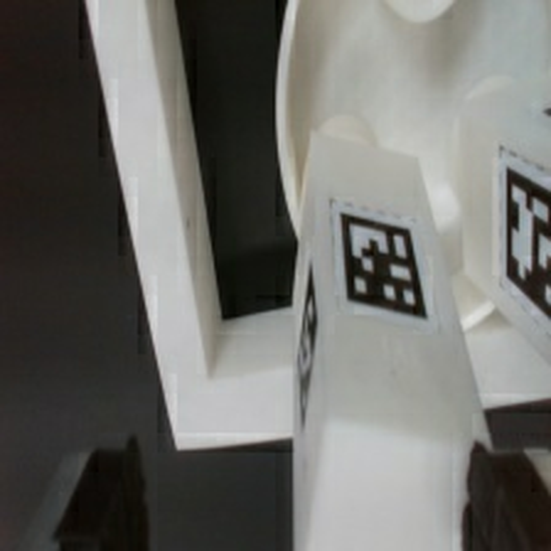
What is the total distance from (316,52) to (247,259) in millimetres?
62

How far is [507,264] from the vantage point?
0.386 feet

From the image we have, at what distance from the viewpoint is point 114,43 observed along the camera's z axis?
131 mm

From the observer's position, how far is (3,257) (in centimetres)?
19.0

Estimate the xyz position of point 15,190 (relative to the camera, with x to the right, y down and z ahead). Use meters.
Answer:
(-0.122, -0.021, 0.180)

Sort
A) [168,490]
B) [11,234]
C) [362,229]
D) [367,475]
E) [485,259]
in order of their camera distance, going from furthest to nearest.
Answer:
[168,490] > [11,234] > [485,259] > [362,229] > [367,475]

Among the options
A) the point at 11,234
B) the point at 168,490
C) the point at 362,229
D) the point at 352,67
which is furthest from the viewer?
the point at 168,490

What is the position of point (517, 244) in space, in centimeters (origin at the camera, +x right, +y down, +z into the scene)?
(6.8, -0.4, 11.2)

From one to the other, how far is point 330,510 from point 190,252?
0.091 meters

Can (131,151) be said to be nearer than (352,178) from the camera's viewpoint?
No

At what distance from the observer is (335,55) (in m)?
0.148

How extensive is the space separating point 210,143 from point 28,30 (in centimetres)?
7.9

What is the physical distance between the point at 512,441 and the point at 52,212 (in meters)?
0.232

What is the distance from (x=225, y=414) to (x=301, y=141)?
0.072m

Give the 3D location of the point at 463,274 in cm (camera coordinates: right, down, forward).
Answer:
(7.4, 0.1, 15.6)

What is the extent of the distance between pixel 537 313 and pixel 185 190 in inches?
4.73

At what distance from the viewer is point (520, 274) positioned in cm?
11.3

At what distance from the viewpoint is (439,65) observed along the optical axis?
0.477 feet

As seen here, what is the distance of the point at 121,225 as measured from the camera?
181 millimetres

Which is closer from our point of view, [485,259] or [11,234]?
[485,259]

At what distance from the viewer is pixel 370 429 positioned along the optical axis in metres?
0.076

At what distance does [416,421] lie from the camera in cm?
7.7

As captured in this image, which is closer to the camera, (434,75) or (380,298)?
(380,298)
